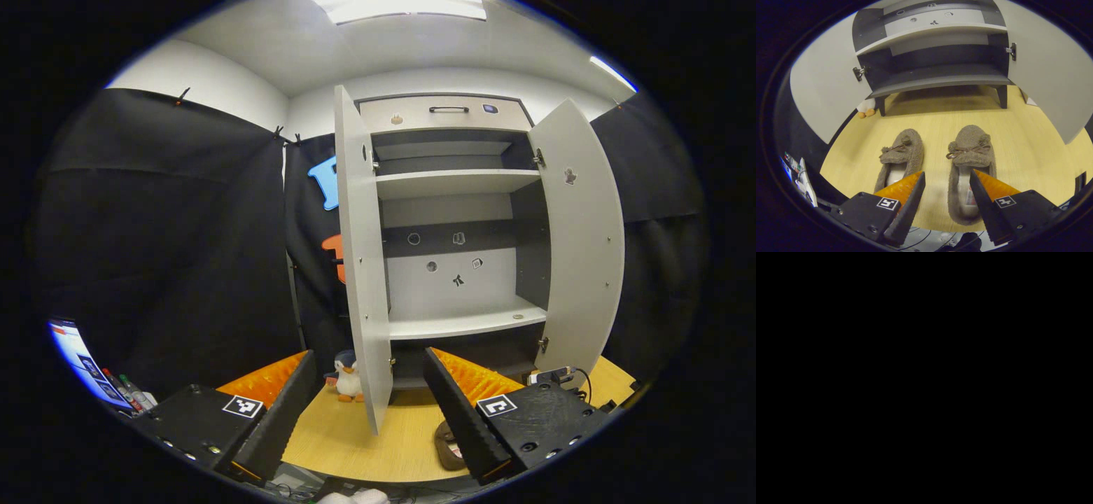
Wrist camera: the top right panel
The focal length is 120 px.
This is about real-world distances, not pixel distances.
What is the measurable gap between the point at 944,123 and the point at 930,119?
0.055 m

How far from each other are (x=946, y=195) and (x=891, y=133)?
0.266 metres

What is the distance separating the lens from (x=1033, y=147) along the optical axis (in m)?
0.182

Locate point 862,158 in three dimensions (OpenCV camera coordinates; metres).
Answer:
(-0.209, 0.116, 0.316)

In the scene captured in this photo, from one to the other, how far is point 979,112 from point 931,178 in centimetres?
26.8

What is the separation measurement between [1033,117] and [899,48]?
2.188 feet

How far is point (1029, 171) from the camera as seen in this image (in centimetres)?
15.0

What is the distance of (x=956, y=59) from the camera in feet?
1.367

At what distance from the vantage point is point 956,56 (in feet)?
1.342

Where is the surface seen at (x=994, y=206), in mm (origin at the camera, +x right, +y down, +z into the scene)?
(50, 72, 53)

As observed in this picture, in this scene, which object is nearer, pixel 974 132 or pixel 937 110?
pixel 974 132

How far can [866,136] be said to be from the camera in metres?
0.393

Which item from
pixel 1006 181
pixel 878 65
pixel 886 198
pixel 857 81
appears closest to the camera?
pixel 886 198

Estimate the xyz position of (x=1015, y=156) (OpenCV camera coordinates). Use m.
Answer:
(0.210, 0.082, 0.192)

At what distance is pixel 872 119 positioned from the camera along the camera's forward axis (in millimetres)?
464

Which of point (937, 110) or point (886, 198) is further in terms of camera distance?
point (937, 110)

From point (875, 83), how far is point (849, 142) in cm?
28.6

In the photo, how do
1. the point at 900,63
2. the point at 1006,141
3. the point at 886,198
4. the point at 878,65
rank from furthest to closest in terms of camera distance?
the point at 900,63
the point at 878,65
the point at 1006,141
the point at 886,198

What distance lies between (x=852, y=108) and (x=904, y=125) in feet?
0.607

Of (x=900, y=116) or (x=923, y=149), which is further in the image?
(x=900, y=116)

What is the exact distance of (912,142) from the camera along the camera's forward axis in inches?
9.34

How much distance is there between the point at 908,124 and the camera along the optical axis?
0.371 metres

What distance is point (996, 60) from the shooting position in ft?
0.940
